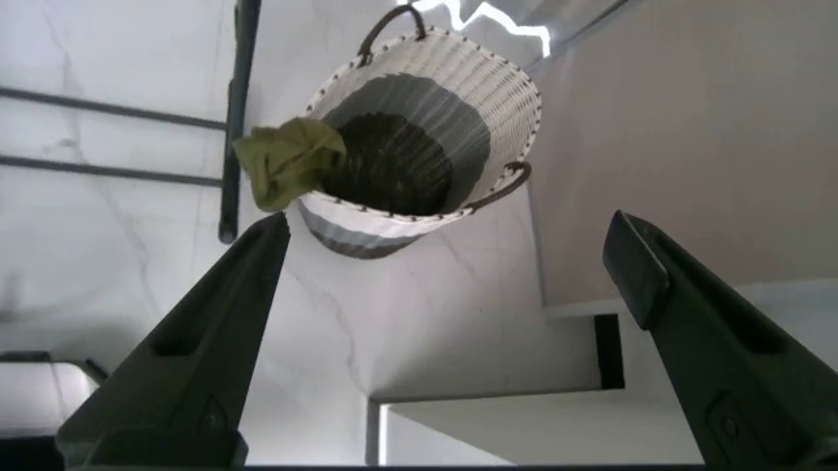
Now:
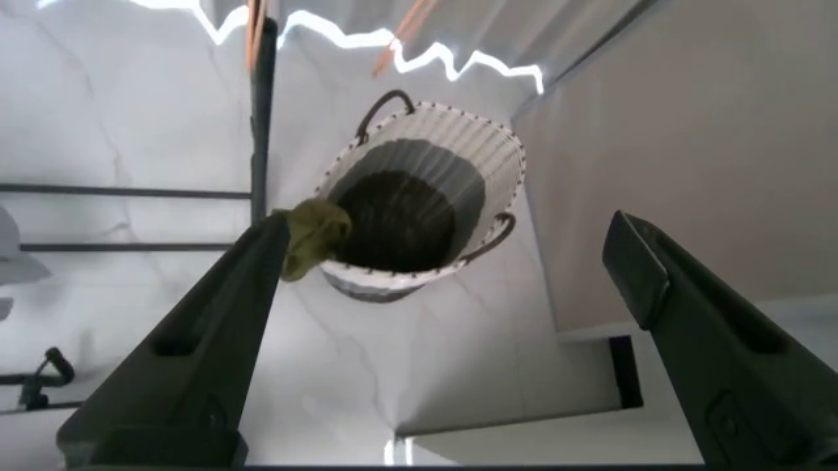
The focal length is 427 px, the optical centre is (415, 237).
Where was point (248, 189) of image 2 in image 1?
[223, 118]
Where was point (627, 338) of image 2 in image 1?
[614, 316]
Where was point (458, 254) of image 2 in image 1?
[460, 204]
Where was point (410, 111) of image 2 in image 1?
[421, 37]
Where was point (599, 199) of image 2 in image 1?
[603, 169]
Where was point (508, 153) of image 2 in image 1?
[522, 102]
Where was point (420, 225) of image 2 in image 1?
[412, 180]
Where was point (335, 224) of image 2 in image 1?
[327, 151]
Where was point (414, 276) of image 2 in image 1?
[414, 220]
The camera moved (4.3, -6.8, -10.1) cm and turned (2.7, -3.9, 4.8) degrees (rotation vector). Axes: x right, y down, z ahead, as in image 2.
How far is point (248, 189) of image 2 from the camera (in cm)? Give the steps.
In image 1: (223, 118)
Lens distortion: small
Without the rotation = (223, 118) rotated by (-2.7, 3.9, -4.8) degrees = (251, 157)
Parallax in y = 157 − 189 = -32 px
Pixels from centre = 157 − 237 = -80 px
Depth = (focal length × move down − pixels from centre × move ahead) ÷ parallax = (427 × (-6.8) − (-80) × (-10.1)) ÷ (-32) = (-2903.6 − 808) ÷ (-32) = -3711.6 ÷ (-32) = 116.0 cm
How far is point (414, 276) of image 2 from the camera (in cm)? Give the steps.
In image 1: (414, 220)
Lens distortion: small
Without the rotation = (414, 220) rotated by (-2.7, 3.9, -4.8) degrees = (442, 239)
Parallax in y = 239 − 276 = -37 px
Pixels from centre = 239 − 237 = 2 px
Depth = (focal length × move down − pixels from centre × move ahead) ÷ parallax = (427 × (-6.8) − 2 × (-10.1)) ÷ (-37) = (-2903.6 − (-20.2)) ÷ (-37) = -2883.4 ÷ (-37) = 77.9 cm
